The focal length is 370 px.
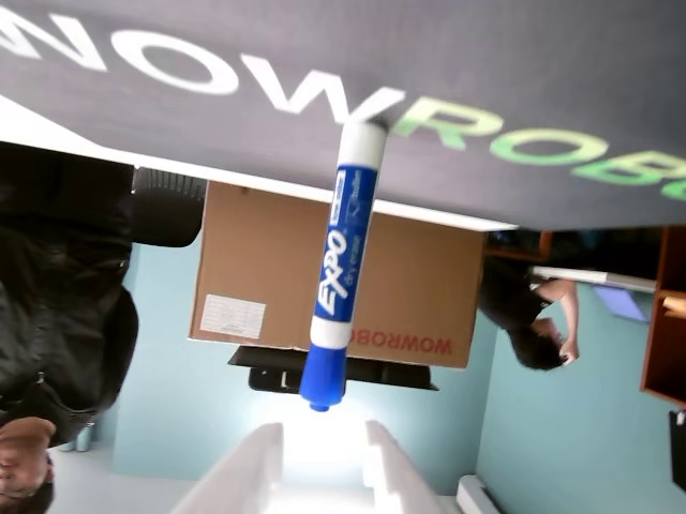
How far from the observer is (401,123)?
0.459 ft

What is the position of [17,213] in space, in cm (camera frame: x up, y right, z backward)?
(13.2, -88.5, -101.3)

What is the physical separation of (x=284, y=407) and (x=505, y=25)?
120.40 inches

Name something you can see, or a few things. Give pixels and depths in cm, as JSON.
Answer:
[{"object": "blue marker", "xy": [337, 268], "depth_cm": 14.7}, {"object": "cardboard box", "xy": [267, 268], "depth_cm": 51.2}, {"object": "mat", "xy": [482, 53], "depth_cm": 8.7}]

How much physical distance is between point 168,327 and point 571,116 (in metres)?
2.979

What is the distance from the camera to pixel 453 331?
0.549m

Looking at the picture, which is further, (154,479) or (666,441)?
(154,479)

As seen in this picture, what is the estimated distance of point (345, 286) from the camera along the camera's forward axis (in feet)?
0.481

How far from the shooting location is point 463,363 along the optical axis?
0.556 meters

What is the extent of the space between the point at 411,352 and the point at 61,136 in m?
0.469

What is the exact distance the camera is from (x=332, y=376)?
149mm

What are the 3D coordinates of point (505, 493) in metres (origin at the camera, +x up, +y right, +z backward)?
(-1.674, 1.188, -2.692)

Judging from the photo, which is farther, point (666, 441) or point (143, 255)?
point (143, 255)

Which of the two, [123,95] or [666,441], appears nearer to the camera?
[123,95]

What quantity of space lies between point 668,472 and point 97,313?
2367 millimetres

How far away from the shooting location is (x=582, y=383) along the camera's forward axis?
2107 millimetres

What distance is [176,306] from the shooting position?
271.6 centimetres

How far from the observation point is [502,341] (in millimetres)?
2888
